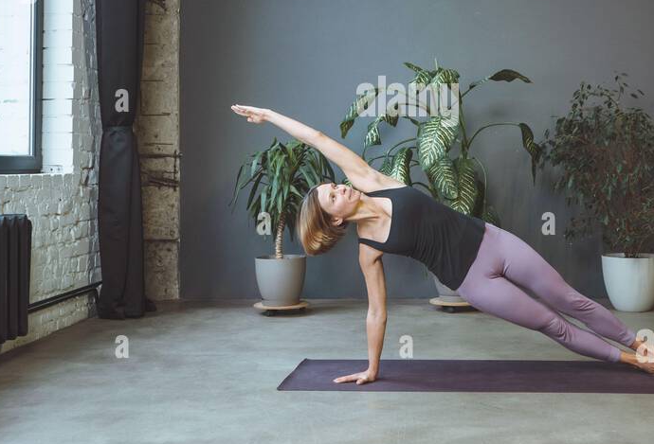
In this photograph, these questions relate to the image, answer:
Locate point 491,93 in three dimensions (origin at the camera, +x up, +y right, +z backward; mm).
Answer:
(941, 1203, -5676)

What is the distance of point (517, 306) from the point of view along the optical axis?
3233 millimetres

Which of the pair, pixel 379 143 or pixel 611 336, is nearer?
pixel 611 336

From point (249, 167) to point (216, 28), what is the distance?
1.15 meters

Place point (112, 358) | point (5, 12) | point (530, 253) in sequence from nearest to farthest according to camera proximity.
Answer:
1. point (530, 253)
2. point (112, 358)
3. point (5, 12)

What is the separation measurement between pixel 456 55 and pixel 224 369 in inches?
118

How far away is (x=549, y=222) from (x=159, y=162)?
286 centimetres

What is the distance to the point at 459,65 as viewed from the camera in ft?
18.6

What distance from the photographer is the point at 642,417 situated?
2.89 metres

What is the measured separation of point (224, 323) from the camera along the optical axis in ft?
16.5

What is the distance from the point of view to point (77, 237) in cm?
519

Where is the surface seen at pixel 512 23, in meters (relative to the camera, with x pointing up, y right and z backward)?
(1.46, 1.36, -5.63)

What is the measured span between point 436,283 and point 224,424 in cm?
290

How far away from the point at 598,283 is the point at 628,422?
2.94 m

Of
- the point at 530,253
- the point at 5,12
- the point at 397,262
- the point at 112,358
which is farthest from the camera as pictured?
the point at 397,262

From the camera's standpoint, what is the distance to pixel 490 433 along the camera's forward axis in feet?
9.10

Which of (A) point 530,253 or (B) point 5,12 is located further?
(B) point 5,12

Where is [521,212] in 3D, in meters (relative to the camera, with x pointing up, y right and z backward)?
(0.07, 1.41, -5.67)

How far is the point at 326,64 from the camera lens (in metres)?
5.81

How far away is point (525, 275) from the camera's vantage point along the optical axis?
3336mm

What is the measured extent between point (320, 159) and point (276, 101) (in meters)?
0.79

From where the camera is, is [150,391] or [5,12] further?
[5,12]

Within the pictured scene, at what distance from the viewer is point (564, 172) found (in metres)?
5.39
